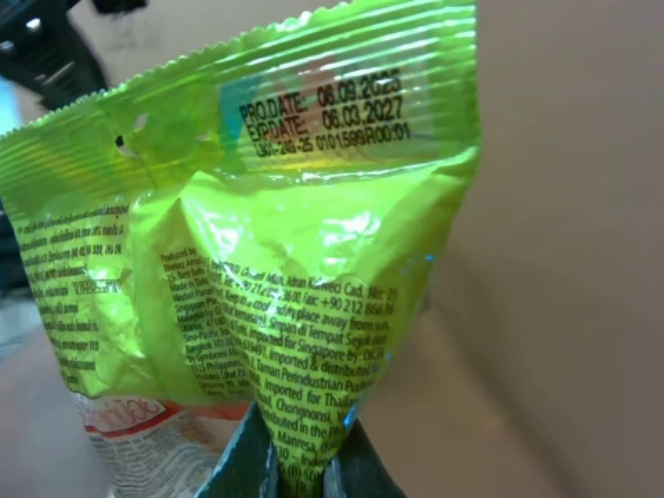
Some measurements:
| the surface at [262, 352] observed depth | 7 centimetres |
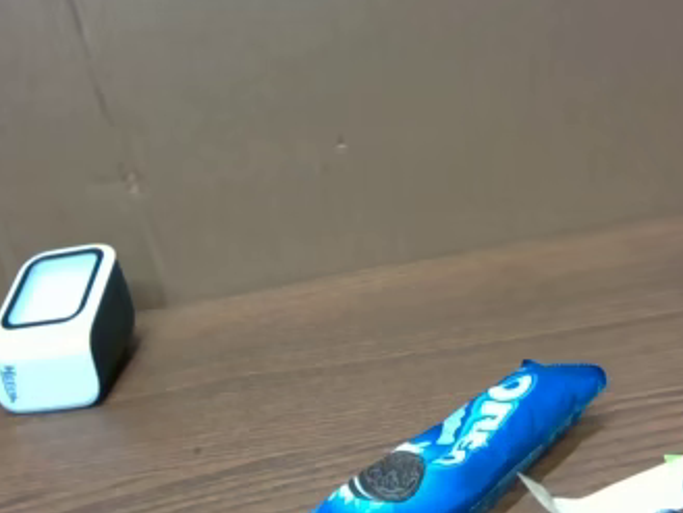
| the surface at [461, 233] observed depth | 63 centimetres |
